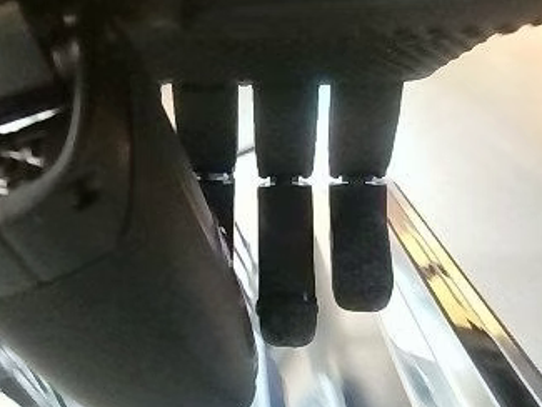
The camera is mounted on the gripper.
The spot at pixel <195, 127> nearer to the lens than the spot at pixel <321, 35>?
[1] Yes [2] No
2

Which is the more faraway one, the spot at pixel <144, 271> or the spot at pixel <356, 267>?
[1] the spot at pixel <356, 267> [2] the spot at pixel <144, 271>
1

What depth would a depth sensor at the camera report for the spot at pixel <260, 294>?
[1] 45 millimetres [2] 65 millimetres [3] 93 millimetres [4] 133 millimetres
4

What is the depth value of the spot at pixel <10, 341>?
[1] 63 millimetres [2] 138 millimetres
1

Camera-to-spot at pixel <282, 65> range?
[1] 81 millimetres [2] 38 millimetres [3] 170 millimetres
1

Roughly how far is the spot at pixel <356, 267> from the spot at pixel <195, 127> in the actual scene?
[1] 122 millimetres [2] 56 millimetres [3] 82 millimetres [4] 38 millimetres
2

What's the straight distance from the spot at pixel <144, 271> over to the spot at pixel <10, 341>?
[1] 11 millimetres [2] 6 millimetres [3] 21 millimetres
3

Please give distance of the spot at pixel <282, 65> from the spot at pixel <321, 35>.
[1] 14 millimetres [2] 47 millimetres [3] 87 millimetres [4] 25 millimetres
1

